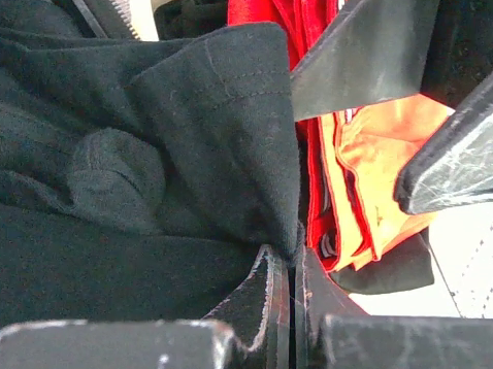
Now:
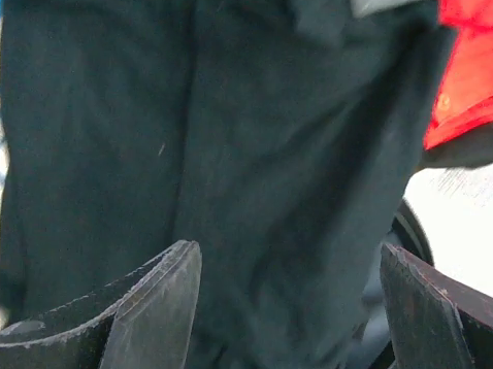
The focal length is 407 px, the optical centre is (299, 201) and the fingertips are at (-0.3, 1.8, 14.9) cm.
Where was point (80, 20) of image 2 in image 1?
out of view
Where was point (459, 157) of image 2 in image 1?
[390, 284]
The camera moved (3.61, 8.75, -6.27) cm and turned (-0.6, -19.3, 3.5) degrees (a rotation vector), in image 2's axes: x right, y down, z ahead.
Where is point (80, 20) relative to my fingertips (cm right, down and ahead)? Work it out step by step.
In image 1: out of view, so can't triangulate
Depth by eye: about 26.6 cm
Right of the camera: about -14.5 cm
Down from the camera: about -12.0 cm
Offset = (right, down, depth) - fingertips = (-14.5, -12.0, 26.6) - (-0.3, 1.8, 14.9) = (-14.2, -13.8, 11.7) cm
Between the fingers? no
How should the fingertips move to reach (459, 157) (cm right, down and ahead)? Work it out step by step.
In image 1: (390, 284)
Lens distortion: small
With the camera's turn undone = (390, 284) rotated by (0.6, 19.3, -3.5) degrees = (558, 281)
Shift in y = 281 - 157 = 124 px
Pixels from centre = 281 - 201 = 80 px
Depth = (focal length * move down - pixels from centre * move ahead) / shift = (407 * 8.75 - 80 * (-6.27)) / 124 = (3561.25 - (-501.6)) / 124 = 4062.85 / 124 = 32.8 cm
Right of the camera: about 13.0 cm
Down from the camera: about -3.6 cm
Offset = (right, down, depth) - fingertips = (13.0, -3.6, 32.8) - (-0.3, 1.8, 14.9) = (13.3, -5.4, 17.9) cm
Between the fingers? no
